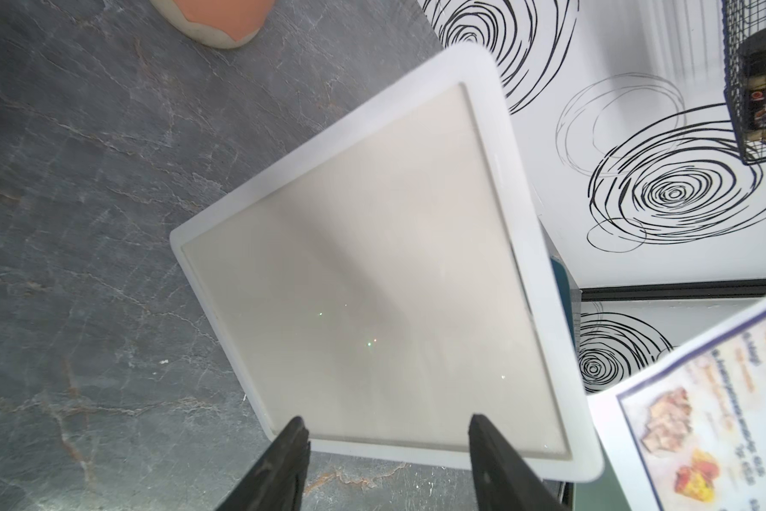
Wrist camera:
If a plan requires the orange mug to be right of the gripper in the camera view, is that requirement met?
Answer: no
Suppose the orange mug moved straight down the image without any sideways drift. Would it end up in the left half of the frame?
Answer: yes
